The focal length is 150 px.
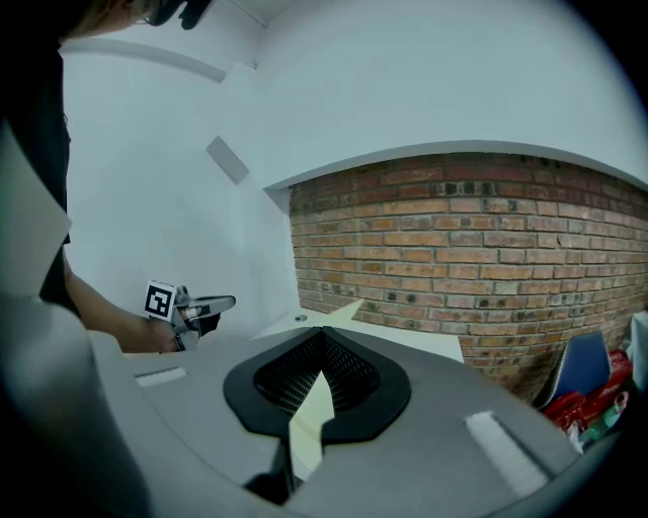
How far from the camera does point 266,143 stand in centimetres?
59.8

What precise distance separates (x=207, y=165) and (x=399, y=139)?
2.628ft

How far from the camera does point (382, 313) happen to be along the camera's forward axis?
24.78 inches

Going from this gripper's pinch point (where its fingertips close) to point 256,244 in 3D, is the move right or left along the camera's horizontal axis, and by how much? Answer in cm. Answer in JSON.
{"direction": "left", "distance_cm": 30.7}

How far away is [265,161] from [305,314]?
799 millimetres

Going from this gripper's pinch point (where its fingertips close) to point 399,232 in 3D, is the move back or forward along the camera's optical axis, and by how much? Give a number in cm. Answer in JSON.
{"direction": "forward", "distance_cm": 43.9}

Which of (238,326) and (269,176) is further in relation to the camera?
(238,326)

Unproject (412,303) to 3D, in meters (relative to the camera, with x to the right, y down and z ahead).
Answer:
(0.357, 0.194, 0.556)

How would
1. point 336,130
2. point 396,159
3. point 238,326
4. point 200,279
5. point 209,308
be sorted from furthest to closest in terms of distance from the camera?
1. point 238,326
2. point 200,279
3. point 396,159
4. point 336,130
5. point 209,308

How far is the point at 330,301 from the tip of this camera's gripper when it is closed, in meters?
0.682

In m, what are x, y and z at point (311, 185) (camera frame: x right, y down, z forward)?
(-0.065, -0.340, 0.704)

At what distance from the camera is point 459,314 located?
461mm

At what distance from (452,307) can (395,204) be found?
45.6cm

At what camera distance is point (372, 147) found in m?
0.398

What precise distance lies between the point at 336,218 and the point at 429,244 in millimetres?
395

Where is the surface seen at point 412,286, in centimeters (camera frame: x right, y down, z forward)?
(34.7, 12.4, 54.9)

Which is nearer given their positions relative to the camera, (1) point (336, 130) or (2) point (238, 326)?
(1) point (336, 130)

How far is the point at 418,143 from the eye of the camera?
0.331 meters

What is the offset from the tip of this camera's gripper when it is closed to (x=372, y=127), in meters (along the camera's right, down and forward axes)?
(0.154, -0.448, 0.275)

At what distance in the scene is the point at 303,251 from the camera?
799 millimetres

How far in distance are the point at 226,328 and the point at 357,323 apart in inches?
25.92

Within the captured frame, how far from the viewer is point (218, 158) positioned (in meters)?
0.563

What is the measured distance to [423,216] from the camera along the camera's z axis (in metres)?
0.489

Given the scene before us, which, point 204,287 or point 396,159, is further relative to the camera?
point 204,287

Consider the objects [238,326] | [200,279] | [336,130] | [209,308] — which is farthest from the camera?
[238,326]

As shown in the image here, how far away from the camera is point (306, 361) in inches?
3.24

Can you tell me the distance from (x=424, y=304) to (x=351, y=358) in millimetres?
616
